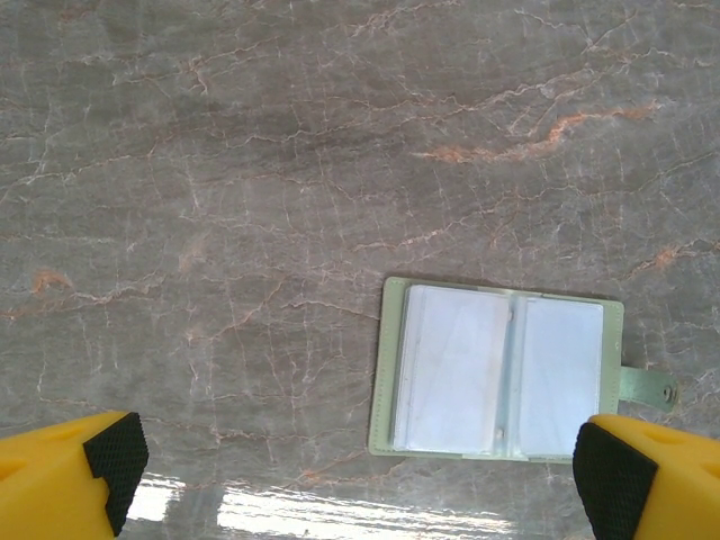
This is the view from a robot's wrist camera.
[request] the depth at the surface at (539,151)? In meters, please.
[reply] Its depth is about 0.28 m.
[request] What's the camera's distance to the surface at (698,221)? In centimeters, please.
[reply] Depth: 30 cm.
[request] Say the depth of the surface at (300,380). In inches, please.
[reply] Approximately 10 in.
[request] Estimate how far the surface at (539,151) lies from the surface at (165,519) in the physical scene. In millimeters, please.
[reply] Somewhere around 311 mm.
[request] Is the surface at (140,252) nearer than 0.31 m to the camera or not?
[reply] Yes.
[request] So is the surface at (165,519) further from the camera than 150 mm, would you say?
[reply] Yes.
